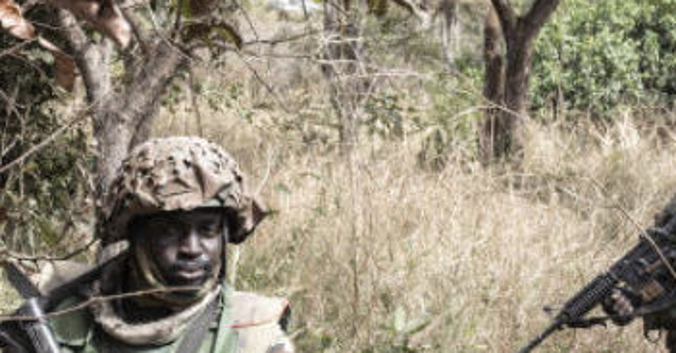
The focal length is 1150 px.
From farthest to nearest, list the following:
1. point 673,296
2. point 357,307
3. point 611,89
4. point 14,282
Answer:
point 611,89 → point 357,307 → point 673,296 → point 14,282

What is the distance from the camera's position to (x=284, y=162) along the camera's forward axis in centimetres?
669

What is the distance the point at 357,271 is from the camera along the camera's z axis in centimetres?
485

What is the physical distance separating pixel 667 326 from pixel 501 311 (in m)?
1.41

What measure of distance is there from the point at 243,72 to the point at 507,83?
210cm

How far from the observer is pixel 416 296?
5.04 meters

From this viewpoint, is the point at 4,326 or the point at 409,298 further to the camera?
the point at 409,298

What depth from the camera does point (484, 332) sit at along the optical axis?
15.6 feet

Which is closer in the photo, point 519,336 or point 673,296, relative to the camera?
point 673,296

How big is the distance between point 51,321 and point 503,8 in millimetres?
6514

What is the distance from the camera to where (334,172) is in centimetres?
595

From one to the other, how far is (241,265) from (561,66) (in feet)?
22.3

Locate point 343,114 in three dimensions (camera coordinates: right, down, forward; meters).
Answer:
(0.03, -0.28, 5.30)

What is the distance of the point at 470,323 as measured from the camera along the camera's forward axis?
190 inches

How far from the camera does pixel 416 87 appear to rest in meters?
8.91

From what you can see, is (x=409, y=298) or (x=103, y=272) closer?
(x=103, y=272)

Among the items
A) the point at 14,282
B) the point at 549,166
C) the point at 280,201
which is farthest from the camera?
the point at 549,166

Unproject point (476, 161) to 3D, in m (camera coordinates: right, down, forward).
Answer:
(0.87, -0.10, 7.32)

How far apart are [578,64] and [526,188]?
13.7 ft

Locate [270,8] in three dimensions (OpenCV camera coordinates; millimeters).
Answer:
(-752, -1864, 12756)

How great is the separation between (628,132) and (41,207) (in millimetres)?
4689

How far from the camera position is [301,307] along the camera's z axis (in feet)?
16.4

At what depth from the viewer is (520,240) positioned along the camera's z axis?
5.81 m
